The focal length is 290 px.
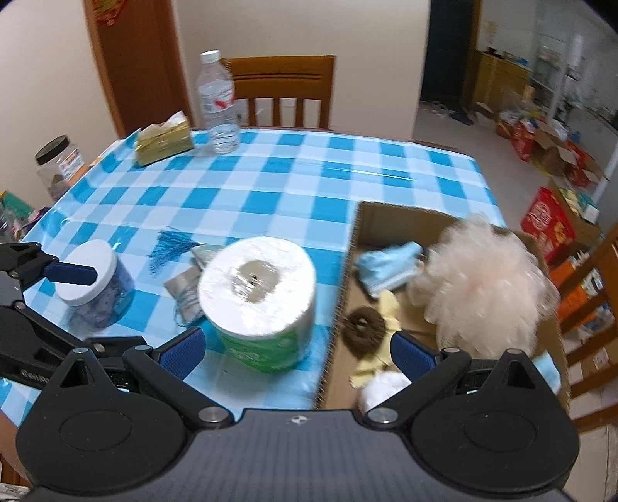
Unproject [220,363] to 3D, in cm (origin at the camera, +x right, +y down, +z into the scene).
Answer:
(-8.6, 10.5, 29.0)

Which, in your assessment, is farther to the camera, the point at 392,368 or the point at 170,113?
the point at 170,113

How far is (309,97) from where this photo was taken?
32.36 inches

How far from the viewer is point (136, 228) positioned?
0.43 m

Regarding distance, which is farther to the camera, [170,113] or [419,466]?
[170,113]

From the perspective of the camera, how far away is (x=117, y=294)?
0.31 meters

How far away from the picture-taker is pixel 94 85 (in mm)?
1004

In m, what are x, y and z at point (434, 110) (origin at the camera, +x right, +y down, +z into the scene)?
(1.534, -1.770, 2.682)

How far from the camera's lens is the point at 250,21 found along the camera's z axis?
4.660 feet

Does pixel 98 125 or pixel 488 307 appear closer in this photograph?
pixel 488 307

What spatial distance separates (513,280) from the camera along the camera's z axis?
0.20 meters

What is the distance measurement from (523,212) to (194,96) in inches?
106.47

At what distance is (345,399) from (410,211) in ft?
0.72

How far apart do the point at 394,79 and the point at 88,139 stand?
1962 millimetres

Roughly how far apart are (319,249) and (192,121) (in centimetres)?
229.1

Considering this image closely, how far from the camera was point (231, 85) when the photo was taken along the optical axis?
1.511 ft

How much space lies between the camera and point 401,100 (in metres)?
1.74

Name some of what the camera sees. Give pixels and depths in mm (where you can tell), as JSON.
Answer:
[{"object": "wrapped toilet-paper roll", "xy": [259, 294], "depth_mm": 228}, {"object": "blue tassel", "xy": [182, 282], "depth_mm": 337}, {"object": "white-lidded jar", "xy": [104, 293], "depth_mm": 288}, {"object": "cardboard box", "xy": [348, 286]}, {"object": "peach bath pouf", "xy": [483, 294], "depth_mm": 210}, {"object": "gold tissue pack", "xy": [164, 139], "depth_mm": 541}]
